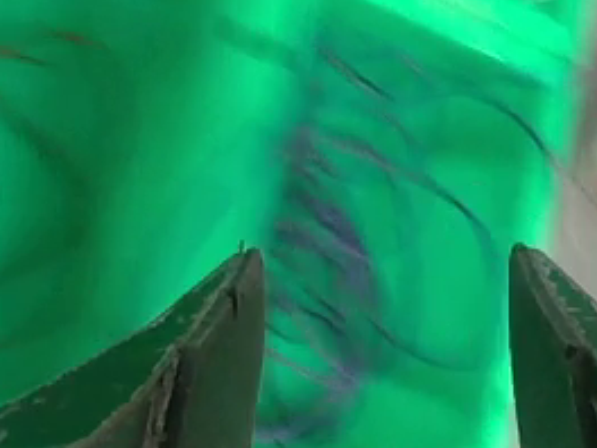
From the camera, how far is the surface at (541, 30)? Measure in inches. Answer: 11.5
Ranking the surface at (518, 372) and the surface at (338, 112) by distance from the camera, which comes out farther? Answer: surface at (338, 112)
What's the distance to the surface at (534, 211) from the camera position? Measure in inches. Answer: 11.9
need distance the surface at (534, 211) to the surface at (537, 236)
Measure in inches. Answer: 0.3
